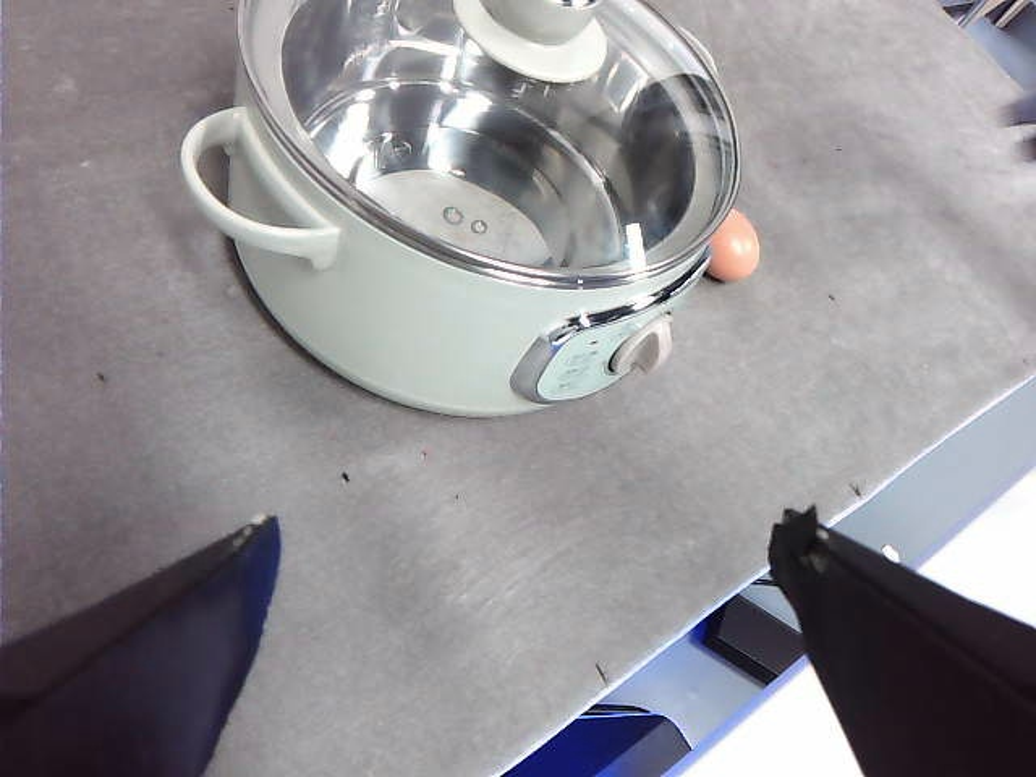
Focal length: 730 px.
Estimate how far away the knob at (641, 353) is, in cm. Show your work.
True span: about 3.4 cm
Opposite edges: (615, 373), (671, 332)
Span in pixels = sqrt((671 - 615)^2 + (373 - 332)^2) = 69 px
Distance from the camera = focal length * true span / span in pixels = 730 * 3.4 / 69 = 36.0 cm
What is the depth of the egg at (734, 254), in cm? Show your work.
True span: about 5.1 cm
Opposite edges: (732, 280), (739, 211)
Span in pixels = sqrt((739 - 732)^2 + (280 - 211)^2) = 69 px
Distance from the camera = focal length * true span / span in pixels = 730 * 5.1 / 69 = 54.0 cm
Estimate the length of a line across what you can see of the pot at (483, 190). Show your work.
True span: about 23.6 cm
Opposite edges: (201, 208), (729, 208)
Span in pixels = 729 - 201 = 528 px
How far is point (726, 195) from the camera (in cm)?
36.6
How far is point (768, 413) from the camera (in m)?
0.485
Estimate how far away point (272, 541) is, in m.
0.130
